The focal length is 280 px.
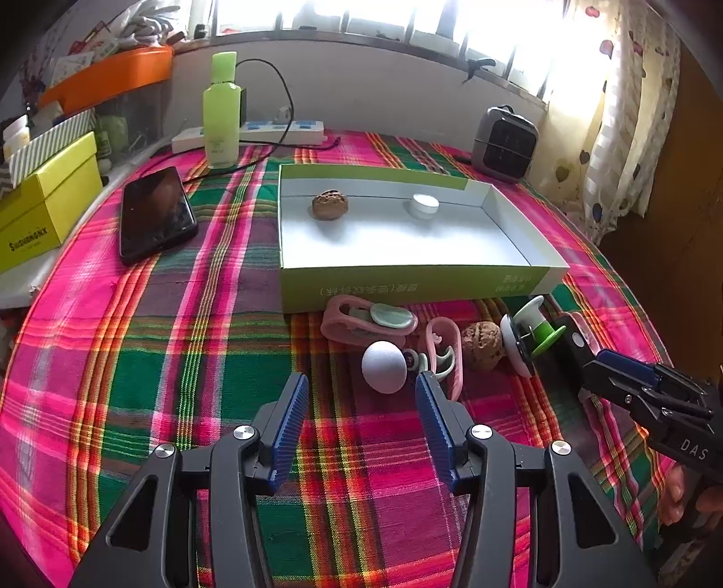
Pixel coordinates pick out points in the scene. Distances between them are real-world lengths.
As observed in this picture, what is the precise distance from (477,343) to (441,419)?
70 mm

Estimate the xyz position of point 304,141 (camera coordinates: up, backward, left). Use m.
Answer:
(0.255, -0.368, 0.088)

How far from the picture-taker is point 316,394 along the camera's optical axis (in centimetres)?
13.3

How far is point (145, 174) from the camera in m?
0.27

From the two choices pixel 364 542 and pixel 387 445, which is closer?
pixel 364 542

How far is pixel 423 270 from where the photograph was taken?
0.517ft

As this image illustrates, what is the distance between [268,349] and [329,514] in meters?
0.09

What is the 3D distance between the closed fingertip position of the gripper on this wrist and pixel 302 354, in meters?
0.04

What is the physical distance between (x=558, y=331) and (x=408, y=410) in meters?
0.11

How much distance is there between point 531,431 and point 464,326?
8.4 cm

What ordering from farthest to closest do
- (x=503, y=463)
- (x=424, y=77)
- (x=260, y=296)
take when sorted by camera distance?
(x=424, y=77), (x=260, y=296), (x=503, y=463)

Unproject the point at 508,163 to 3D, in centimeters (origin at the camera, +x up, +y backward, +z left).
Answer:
(25.8, -40.1, -26.3)

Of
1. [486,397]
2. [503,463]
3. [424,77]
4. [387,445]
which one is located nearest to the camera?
[503,463]

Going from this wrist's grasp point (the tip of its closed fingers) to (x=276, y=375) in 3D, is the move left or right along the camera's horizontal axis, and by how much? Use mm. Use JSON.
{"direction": "left", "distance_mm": 43}

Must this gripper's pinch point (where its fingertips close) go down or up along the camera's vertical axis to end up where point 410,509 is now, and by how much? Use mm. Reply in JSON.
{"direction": "down", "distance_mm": 57}

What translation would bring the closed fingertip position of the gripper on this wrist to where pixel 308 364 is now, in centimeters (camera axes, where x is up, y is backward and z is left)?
(0.5, -1.2, 2.7)

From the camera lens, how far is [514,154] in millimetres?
387

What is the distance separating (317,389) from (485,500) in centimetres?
10.0

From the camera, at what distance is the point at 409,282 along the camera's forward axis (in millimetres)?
164

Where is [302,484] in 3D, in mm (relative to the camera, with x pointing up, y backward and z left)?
(-78, -103, 26)

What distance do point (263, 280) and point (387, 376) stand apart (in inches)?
4.07

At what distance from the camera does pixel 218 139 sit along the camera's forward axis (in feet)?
0.85

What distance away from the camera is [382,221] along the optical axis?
24.3 cm

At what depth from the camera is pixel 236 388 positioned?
12.6 cm

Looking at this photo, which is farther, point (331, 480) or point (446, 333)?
point (446, 333)

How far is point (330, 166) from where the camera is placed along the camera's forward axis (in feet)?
0.77

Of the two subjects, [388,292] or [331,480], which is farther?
[388,292]
